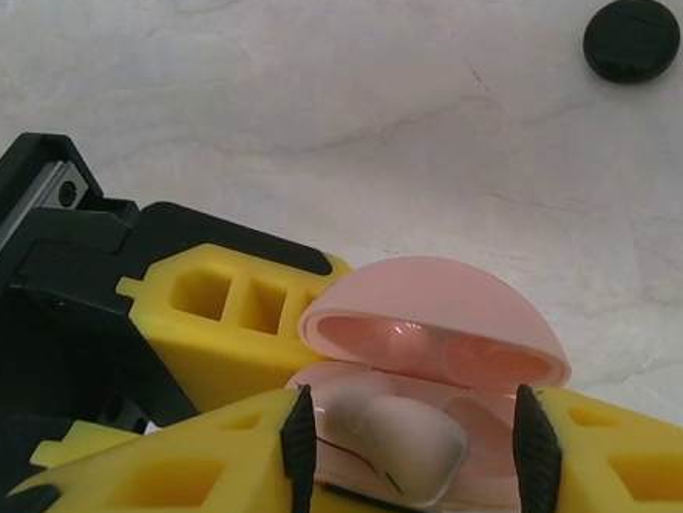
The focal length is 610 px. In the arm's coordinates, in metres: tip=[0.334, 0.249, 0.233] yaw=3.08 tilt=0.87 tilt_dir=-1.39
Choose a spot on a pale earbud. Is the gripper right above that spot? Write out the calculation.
Pale earbud: at (388, 444)
Going straight down, the gripper lands at: (427, 420)
Offset right in the image ≈ -0.006 m
Offset up in the image ≈ -0.003 m
Image right, in the arm's axes = (cos(yaw), sin(yaw)) = (cos(3.08), sin(3.08)) = (-0.998, 0.062)
Image up, in the arm's axes = (-sin(yaw), cos(yaw)) = (-0.062, -0.998)
Move = offset right × image right + offset up × image up = -0.006 × (-0.998, 0.062) + (-0.003) × (-0.062, -0.998) = (0.006, 0.003) m
New position = tip + move = (0.334, 0.249) + (0.006, 0.003) = (0.340, 0.252) m
Length of the move = √(0.006² + 0.003²) = 0.007 m
Lined up (within 0.02 m)? 0.007 < 0.02, so yes
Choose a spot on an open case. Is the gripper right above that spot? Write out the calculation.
Open case: at (434, 329)
Going straight down, the gripper lands at: (427, 420)
Offset right in the image ≈ 0.003 m
Offset up in the image ≈ 0.014 m
Image right, in the arm's axes = (cos(yaw), sin(yaw)) = (cos(3.08), sin(3.08)) = (-0.998, 0.062)
Image up, in the arm's axes = (-sin(yaw), cos(yaw)) = (-0.062, -0.998)
Move = offset right × image right + offset up × image up = 0.003 × (-0.998, 0.062) + 0.014 × (-0.062, -0.998) = (-0.004, -0.014) m
New position = tip + move = (0.334, 0.249) + (-0.004, -0.014) = (0.330, 0.235) m
Length of the move = √((-0.004)² + (-0.014)²) = 0.015 m
Lined up (within 0.02 m)? 0.015 < 0.02, so yes
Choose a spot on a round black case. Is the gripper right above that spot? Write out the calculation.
Round black case: at (631, 39)
Going straight down, the gripper lands at: (427, 420)
Offset right in the image ≈ 0.067 m
Offset up in the image ≈ 0.192 m
Image right, in the arm's axes = (cos(yaw), sin(yaw)) = (cos(3.08), sin(3.08)) = (-0.998, 0.062)
Image up, in the arm's axes = (-sin(yaw), cos(yaw)) = (-0.062, -0.998)
Move = offset right × image right + offset up × image up = 0.067 × (-0.998, 0.062) + 0.192 × (-0.062, -0.998) = (-0.079, -0.187) m
New position = tip + move = (0.334, 0.249) + (-0.079, -0.187) = (0.255, 0.062) m
Length of the move = √((-0.079)² + (-0.187)²) = 0.203 m
Lined up (within 0.02 m)? 0.203 ≥ 0.02, so no
